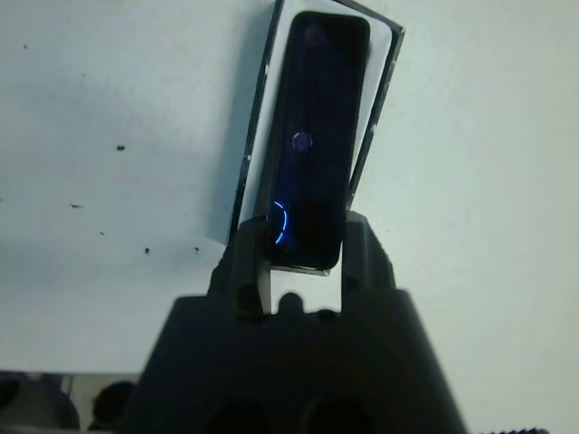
[request] nearer the camera? the spot at pixel column 405, row 269 or the spot at pixel column 150, row 299
[reply] the spot at pixel column 150, row 299
[request] Work out how far the spot at pixel column 405, row 269 is from the spot at pixel column 186, row 115.
[reply] about 5.8 inches
[request] Which is the far one, the spot at pixel column 551, row 225 or the spot at pixel column 329, row 216?
[reply] the spot at pixel column 551, row 225
